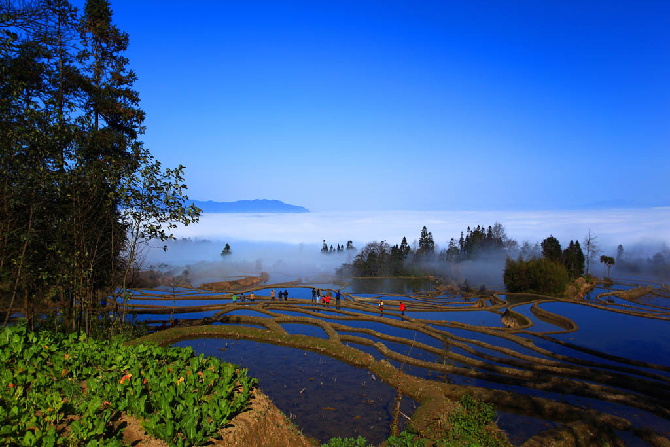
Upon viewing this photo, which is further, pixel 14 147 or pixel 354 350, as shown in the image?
pixel 354 350

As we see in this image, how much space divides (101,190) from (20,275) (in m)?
4.94

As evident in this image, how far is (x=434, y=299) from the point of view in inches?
2146

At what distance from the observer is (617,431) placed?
1464 centimetres

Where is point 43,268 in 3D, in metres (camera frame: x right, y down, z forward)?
(-13.58, 2.10, 16.27)

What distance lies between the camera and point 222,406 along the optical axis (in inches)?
294

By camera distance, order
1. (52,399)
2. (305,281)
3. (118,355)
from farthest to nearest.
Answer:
(305,281) → (118,355) → (52,399)

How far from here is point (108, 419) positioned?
6.55 m

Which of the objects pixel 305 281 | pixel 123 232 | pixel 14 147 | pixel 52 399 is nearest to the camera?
pixel 52 399

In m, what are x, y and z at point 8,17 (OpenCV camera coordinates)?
(-10.35, -6.52, 11.08)

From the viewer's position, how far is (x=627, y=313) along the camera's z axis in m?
41.2

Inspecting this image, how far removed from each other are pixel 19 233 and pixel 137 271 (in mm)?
9433

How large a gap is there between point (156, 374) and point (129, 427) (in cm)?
150

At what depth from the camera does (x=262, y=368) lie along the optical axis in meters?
20.2

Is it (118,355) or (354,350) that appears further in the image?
(354,350)

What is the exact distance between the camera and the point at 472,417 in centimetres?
1416

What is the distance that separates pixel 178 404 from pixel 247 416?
1852mm

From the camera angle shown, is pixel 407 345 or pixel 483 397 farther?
pixel 407 345

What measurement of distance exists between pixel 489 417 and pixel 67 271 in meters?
19.9

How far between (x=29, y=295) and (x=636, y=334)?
47119 mm

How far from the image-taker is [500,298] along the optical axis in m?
53.5

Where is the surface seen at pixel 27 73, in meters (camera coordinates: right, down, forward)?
(-12.63, -6.14, 14.32)

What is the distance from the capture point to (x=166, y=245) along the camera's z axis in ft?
60.5
